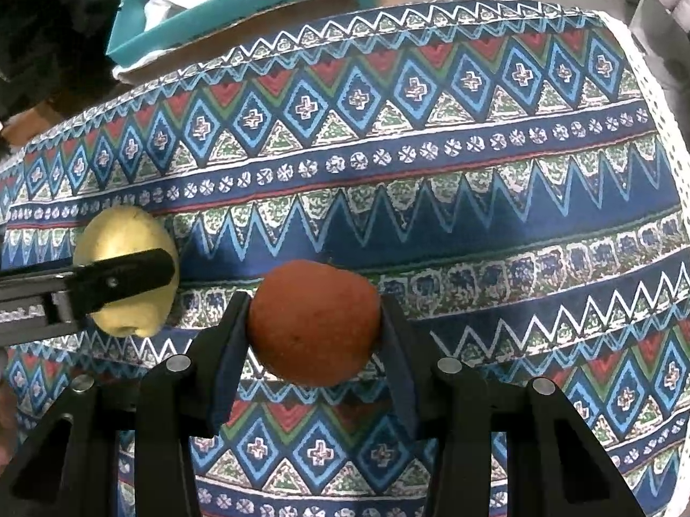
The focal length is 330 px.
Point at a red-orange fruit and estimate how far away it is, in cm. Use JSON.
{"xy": [313, 326], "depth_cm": 9.4}
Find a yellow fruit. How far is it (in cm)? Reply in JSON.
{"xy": [118, 231], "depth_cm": 15.9}
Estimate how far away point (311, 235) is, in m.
0.187
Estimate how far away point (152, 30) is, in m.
0.319
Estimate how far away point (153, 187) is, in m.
0.224
